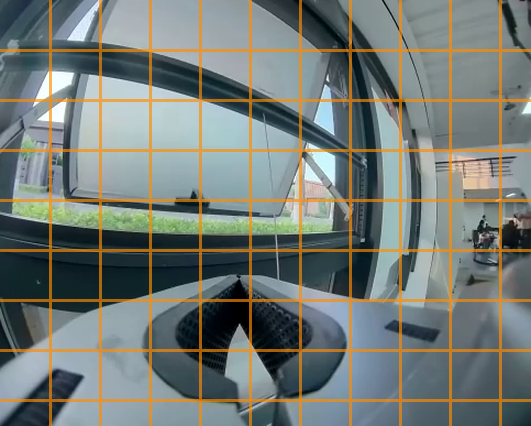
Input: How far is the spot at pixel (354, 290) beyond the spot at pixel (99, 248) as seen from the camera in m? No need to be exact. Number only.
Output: 0.40
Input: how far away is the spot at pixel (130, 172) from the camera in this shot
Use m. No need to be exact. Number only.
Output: 0.37
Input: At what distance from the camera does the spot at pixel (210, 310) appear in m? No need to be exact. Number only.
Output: 0.08
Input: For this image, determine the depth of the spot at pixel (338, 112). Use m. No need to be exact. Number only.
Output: 0.55
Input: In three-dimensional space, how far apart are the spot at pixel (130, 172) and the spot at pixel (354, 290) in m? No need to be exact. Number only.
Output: 0.78
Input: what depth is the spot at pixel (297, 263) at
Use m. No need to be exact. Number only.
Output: 0.31
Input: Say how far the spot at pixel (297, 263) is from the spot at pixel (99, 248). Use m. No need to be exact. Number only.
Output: 0.30
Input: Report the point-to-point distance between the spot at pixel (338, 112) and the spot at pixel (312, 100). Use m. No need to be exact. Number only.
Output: 0.13
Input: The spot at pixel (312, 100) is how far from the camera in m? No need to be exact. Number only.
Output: 0.59
